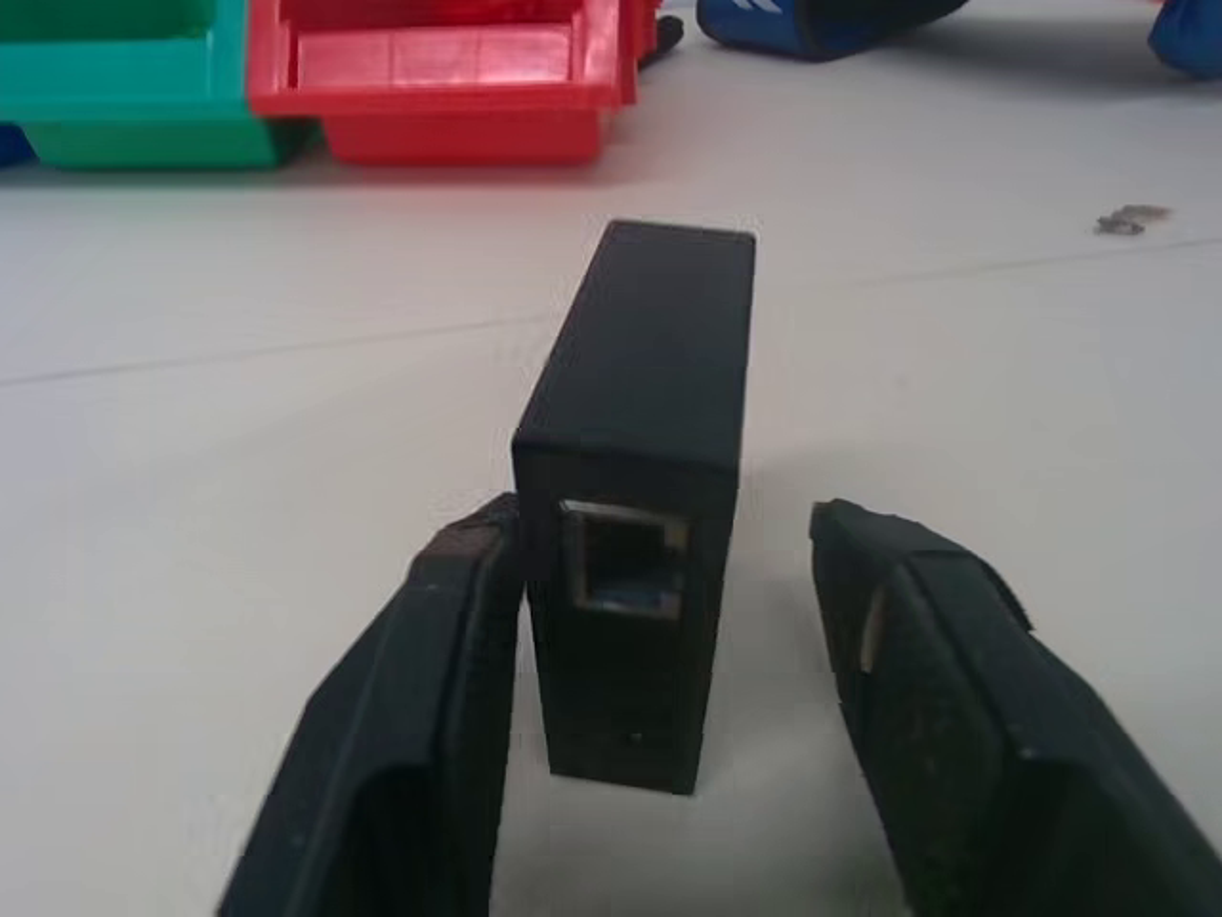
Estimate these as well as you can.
* **longest side of the small black box:** 7.9 cm
